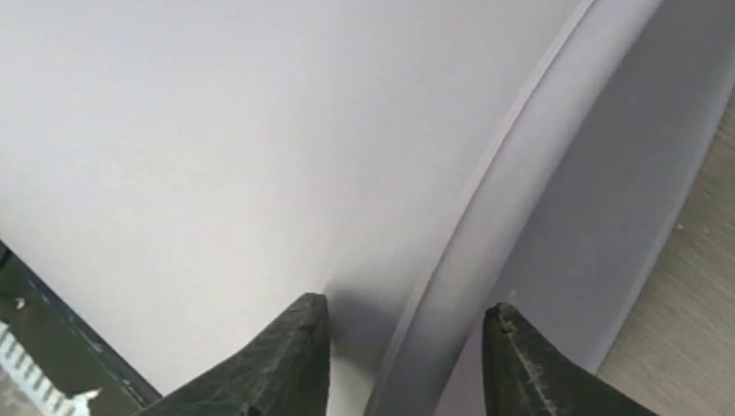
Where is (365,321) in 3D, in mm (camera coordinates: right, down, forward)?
(0, 22, 136)

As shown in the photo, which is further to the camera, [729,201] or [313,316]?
[729,201]

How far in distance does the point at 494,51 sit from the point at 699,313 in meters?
0.252

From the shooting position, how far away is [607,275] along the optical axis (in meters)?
0.257

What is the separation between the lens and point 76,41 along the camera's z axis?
0.594 feet

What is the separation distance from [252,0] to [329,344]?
76mm

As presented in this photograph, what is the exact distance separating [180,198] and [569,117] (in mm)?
88

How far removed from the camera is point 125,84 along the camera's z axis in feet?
0.562

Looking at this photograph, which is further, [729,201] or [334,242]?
[729,201]

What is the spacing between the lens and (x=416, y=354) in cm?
13.0

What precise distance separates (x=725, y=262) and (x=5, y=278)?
46.0 centimetres

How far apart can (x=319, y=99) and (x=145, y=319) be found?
0.079 meters

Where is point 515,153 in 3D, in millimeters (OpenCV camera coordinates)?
(26, -10, 124)

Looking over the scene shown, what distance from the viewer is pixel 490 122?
128 mm

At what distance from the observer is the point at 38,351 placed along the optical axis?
1.637ft

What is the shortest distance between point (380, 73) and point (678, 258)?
0.814ft

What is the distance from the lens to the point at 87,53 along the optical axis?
0.178 m

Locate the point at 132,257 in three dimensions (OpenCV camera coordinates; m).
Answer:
(-0.057, 0.012, 0.178)

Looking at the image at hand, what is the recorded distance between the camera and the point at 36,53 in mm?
189

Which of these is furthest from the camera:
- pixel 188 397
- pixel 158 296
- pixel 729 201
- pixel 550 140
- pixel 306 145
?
pixel 729 201

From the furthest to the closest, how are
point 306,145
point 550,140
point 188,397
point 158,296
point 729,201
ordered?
point 729,201
point 158,296
point 306,145
point 550,140
point 188,397

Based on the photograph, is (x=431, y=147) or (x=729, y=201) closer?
(x=431, y=147)

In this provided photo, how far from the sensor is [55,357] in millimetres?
493
